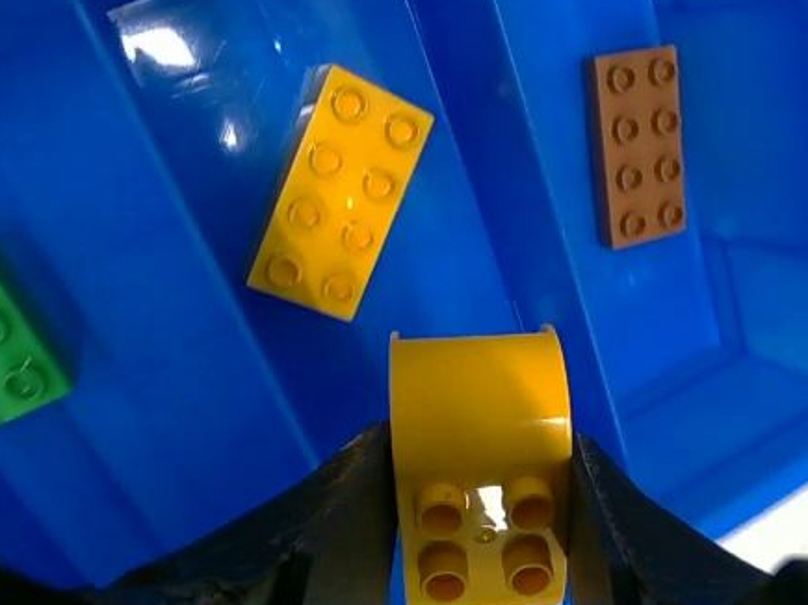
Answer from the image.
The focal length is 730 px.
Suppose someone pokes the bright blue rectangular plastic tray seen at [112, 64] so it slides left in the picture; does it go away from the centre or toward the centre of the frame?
away from the centre
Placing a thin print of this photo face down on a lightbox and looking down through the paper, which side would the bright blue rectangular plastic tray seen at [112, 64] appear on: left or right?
right
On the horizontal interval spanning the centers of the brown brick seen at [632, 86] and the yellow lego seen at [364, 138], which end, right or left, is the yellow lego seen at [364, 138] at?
left
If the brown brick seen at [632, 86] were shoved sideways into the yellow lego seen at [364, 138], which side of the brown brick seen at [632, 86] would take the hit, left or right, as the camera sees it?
left
